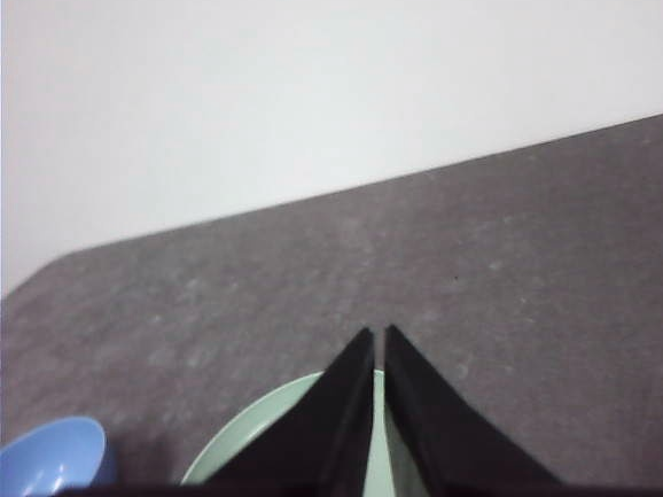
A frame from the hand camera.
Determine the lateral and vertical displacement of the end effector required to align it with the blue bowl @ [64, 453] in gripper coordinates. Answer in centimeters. left 26.2 / down 26.9
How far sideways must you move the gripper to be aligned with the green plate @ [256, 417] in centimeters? left 9.7
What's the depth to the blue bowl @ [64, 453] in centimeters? 43.6
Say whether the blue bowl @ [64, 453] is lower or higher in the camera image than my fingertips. lower
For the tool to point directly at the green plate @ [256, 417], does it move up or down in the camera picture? down
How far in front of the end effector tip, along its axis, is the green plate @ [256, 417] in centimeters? 22.8
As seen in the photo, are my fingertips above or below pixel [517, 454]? above
